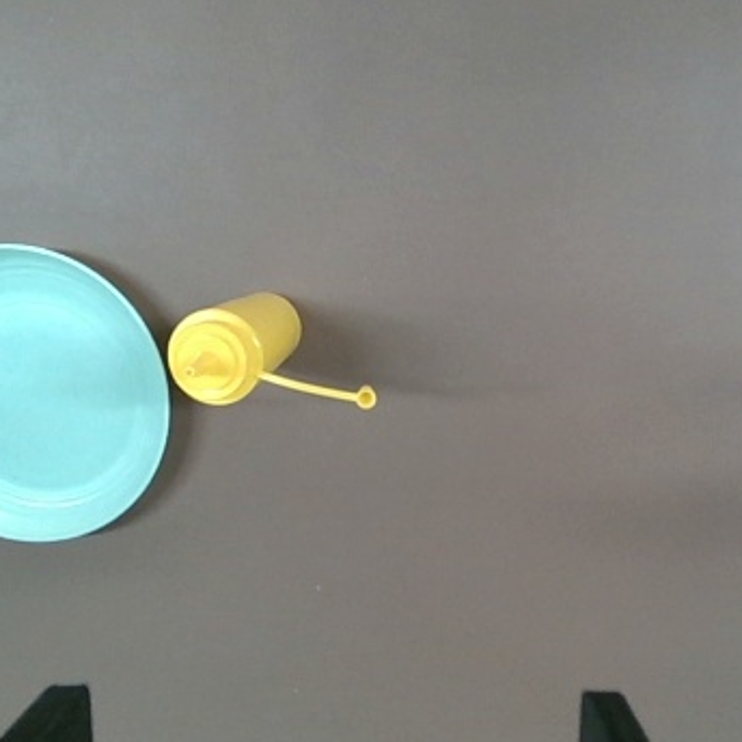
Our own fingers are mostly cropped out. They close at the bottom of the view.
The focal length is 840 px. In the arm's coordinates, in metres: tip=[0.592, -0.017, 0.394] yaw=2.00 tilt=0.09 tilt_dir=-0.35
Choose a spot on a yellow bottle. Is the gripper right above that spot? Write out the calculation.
Yellow bottle: at (231, 346)
Going straight down, the gripper lands at: (414, 386)
Offset right in the image ≈ -0.082 m
Offset up in the image ≈ 0.044 m
Image right, in the arm's axes = (cos(yaw), sin(yaw)) = (cos(2.00), sin(2.00)) = (-0.416, 0.909)
Image up, in the arm's axes = (-sin(yaw), cos(yaw)) = (-0.909, -0.416)
Move = offset right × image right + offset up × image up = -0.082 × (-0.416, 0.909) + 0.044 × (-0.909, -0.416) = (-0.006, -0.093) m
Goal = tip + move = (0.592, -0.017) + (-0.006, -0.093) = (0.586, -0.110) m
Length of the move = √((-0.006)² + (-0.093)²) = 0.093 m
Lined up (within 0.02 m)? 0.093 ≥ 0.02, so no
